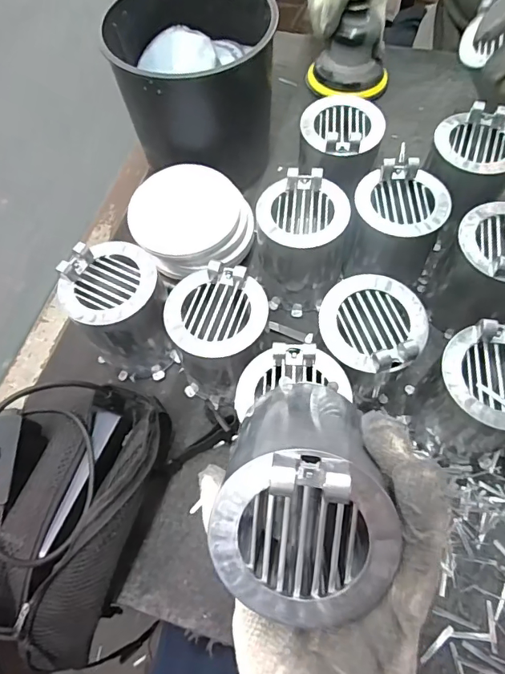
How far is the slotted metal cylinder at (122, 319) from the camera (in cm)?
44.2
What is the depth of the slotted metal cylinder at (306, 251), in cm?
46.7
